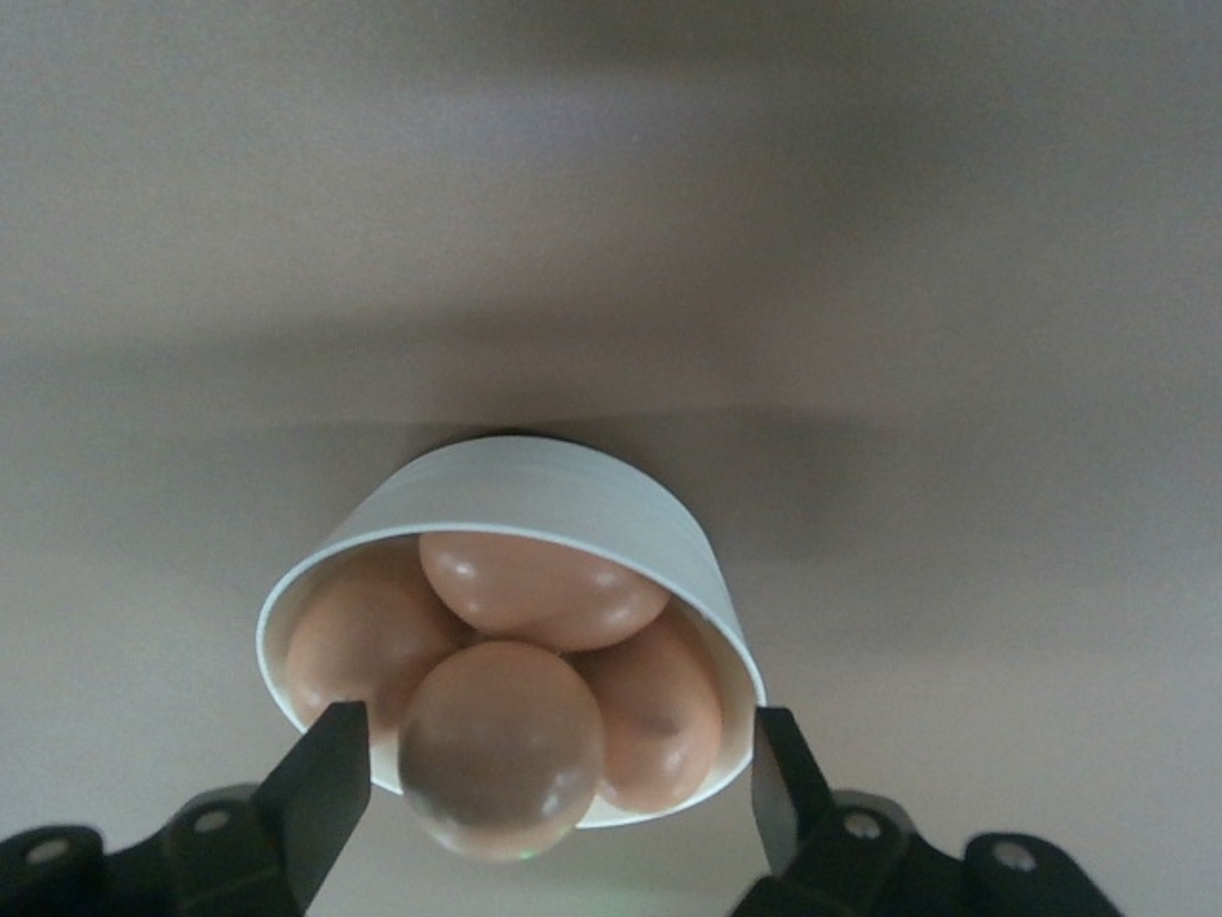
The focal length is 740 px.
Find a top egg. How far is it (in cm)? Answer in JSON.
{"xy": [503, 749], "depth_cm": 14.0}
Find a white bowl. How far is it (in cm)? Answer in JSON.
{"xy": [554, 497], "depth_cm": 15.2}
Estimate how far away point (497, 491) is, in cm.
15.2
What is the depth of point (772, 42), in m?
0.126
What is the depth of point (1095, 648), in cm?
21.5
